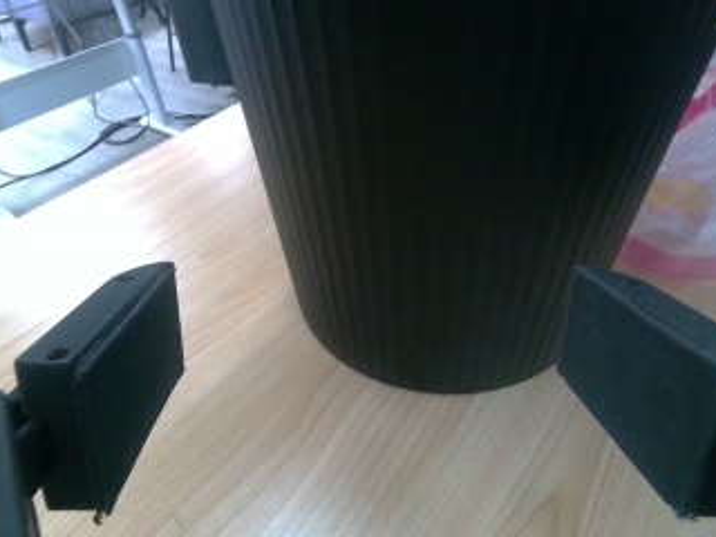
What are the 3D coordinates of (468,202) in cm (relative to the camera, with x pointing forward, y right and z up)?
(18.3, 4.1, 2.5)

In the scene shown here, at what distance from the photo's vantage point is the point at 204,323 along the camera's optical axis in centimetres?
33.4

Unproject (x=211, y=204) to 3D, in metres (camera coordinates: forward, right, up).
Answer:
(0.447, -0.138, 0.060)

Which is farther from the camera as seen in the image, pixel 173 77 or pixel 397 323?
pixel 173 77

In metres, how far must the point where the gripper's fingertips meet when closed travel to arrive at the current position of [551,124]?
0.10

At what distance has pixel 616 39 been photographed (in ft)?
0.48

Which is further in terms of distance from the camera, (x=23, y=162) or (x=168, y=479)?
(x=23, y=162)

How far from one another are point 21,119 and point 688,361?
2.07 meters

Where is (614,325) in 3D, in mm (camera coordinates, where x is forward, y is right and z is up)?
(87, 45, -10)

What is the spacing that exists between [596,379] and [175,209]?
1.377ft

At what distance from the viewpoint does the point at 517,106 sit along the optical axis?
0.16 m

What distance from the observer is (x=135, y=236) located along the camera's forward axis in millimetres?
420

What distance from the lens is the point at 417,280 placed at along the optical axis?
0.712 feet

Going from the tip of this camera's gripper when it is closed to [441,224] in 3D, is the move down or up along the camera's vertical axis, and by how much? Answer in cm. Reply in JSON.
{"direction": "up", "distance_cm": 2.4}

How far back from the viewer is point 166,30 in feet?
10.15

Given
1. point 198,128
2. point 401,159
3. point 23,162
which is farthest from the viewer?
point 23,162

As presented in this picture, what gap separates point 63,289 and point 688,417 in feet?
1.35

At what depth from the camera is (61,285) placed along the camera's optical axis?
0.38 m

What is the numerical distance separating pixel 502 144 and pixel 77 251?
38.0 cm

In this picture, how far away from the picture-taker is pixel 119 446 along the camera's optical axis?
0.07m

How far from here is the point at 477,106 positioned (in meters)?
0.16

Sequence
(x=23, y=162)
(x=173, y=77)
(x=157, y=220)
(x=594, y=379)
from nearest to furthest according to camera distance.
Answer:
1. (x=594, y=379)
2. (x=157, y=220)
3. (x=23, y=162)
4. (x=173, y=77)

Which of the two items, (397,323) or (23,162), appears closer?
(397,323)

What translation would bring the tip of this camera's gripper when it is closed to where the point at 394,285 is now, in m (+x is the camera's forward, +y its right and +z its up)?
(0.109, 0.014, 0.000)

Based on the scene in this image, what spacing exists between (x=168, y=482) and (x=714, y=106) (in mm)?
392

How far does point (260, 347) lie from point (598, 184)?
0.22 m

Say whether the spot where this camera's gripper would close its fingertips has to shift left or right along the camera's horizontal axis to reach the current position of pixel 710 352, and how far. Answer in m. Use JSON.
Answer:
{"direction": "right", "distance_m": 0.046}
